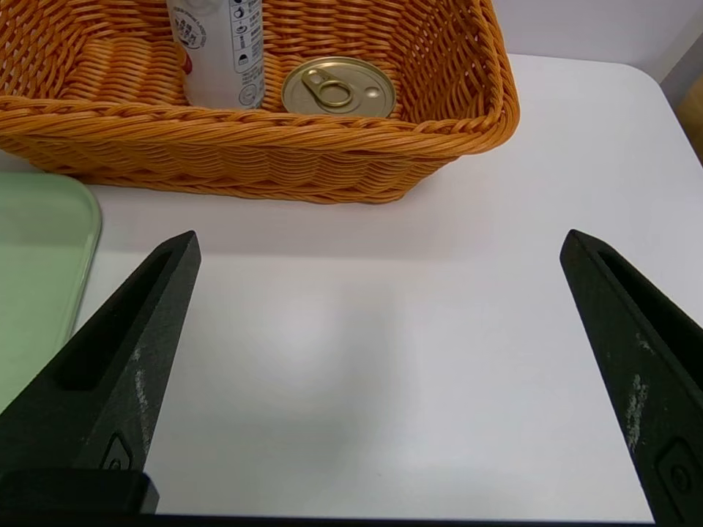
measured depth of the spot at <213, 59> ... 26.1 centimeters
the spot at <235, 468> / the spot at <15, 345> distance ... 12.7 centimeters
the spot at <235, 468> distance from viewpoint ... 21.5 centimeters
